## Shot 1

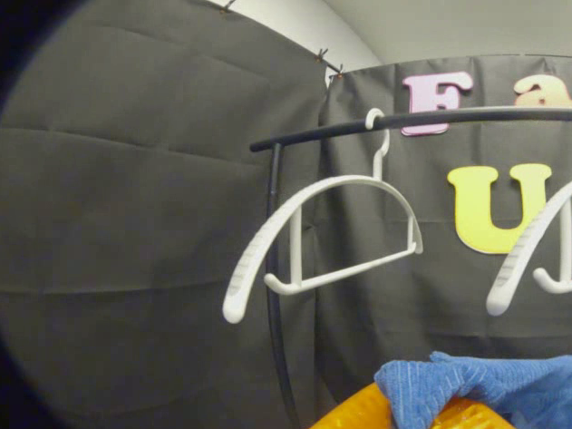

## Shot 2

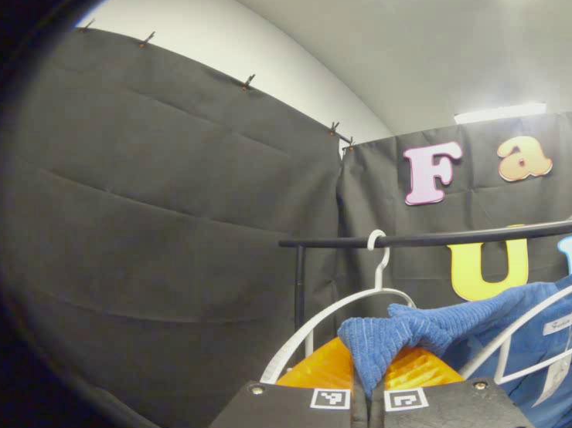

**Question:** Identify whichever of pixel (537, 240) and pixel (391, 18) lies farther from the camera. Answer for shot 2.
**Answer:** pixel (391, 18)

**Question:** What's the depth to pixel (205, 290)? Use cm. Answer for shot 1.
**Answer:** 81.8 cm

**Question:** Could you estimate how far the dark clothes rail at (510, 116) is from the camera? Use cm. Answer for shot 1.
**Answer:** 21.4 cm

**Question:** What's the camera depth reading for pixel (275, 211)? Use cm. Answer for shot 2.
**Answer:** 103.5 cm

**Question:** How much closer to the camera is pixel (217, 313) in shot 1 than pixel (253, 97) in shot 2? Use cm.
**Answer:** 28.6 cm

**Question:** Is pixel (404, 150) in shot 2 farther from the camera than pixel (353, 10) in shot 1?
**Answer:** no

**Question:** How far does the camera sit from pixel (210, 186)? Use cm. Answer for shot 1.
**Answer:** 88.5 cm

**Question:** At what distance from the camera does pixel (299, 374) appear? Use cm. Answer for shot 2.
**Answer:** 8.8 cm

